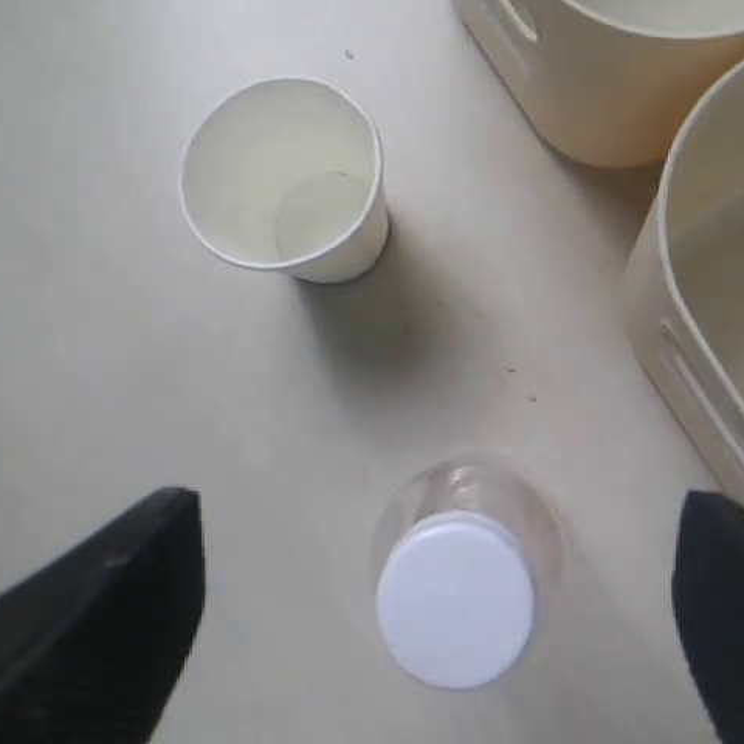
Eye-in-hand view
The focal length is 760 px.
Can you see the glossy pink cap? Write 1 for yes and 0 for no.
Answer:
0
